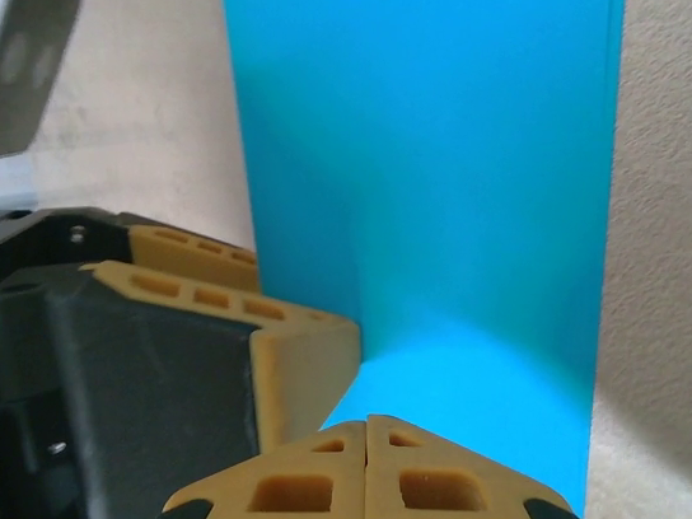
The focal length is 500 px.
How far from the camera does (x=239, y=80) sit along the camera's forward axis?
0.129m

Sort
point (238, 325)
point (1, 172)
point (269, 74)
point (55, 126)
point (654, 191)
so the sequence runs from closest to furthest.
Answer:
point (654, 191) < point (238, 325) < point (269, 74) < point (55, 126) < point (1, 172)

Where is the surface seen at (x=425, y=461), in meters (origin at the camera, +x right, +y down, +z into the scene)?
(0.012, 0.030, 0.073)

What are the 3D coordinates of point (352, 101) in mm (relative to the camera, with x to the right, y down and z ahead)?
(2, -36, 115)

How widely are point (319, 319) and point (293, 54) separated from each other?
0.064 m

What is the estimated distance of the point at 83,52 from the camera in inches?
11.60

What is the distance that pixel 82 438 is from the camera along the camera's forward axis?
94 mm

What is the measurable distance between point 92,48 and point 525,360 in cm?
28.6

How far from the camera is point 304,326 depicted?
0.111 metres

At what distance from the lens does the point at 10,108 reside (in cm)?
11.0

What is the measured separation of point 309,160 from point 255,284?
0.155ft

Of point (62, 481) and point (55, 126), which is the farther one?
point (55, 126)

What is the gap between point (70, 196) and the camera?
42.4 centimetres

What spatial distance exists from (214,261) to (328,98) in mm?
61

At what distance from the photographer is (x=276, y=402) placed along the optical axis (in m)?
0.100

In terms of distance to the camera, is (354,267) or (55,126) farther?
(55,126)

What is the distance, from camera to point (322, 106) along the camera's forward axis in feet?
0.394

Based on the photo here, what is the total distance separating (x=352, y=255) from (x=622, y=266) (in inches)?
2.47

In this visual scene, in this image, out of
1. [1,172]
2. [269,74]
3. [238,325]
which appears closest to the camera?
[238,325]

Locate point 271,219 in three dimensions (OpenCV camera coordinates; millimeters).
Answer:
(-20, -11, 137)

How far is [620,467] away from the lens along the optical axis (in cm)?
9.1

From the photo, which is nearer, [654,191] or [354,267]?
[654,191]

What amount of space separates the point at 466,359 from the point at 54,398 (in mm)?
84
